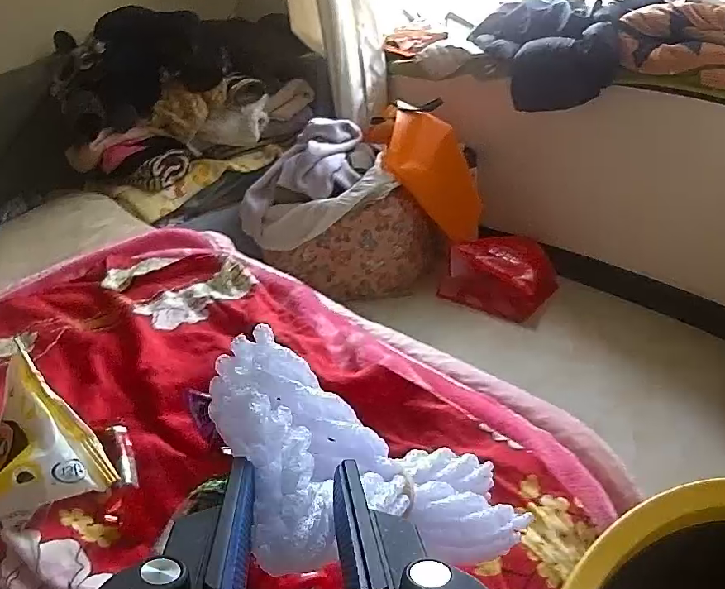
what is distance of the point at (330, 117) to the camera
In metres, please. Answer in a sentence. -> It's roughly 1.89 metres from the lens.
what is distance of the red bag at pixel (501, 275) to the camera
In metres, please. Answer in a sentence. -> It's roughly 1.47 metres from the lens.
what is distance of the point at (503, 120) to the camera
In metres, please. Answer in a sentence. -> It's roughly 1.56 metres from the lens.
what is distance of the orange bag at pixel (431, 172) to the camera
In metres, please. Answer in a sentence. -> It's roughly 1.51 metres from the lens.
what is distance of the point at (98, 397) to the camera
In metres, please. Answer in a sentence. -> It's roughly 0.40 metres from the lens.
